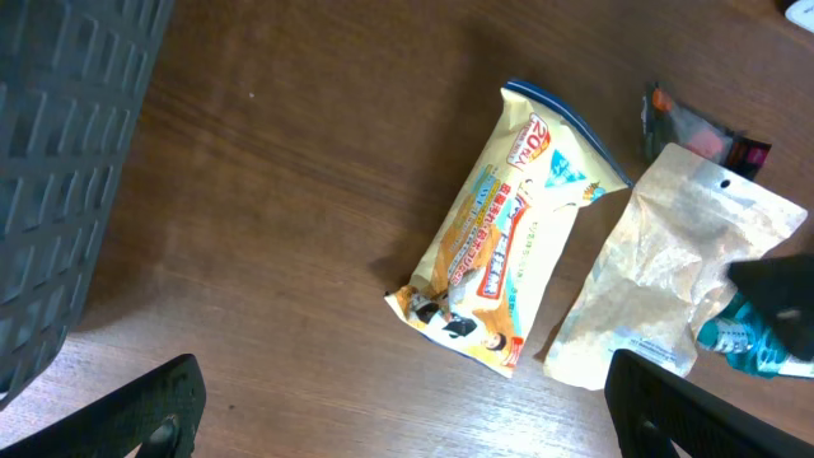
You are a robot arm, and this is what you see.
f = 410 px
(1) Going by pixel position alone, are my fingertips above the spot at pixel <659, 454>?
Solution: Yes.
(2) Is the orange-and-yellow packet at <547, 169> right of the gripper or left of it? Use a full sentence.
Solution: From the hand's current position, the orange-and-yellow packet at <547, 169> is to the right.
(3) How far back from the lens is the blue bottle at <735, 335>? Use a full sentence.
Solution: The camera sees the blue bottle at <735, 335> at a depth of 0.370 m.
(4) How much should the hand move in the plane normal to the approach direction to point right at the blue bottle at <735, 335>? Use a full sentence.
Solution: The alignment correction needed for the blue bottle at <735, 335> in the end effector's frame is 0.297 m right and 0.177 m down.
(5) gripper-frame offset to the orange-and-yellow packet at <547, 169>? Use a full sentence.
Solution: Using the gripper's own axes, the move from the fingertips to the orange-and-yellow packet at <547, 169> is 0.103 m right, 0.023 m down and 0.224 m forward.
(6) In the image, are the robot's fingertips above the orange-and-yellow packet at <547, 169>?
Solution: No.
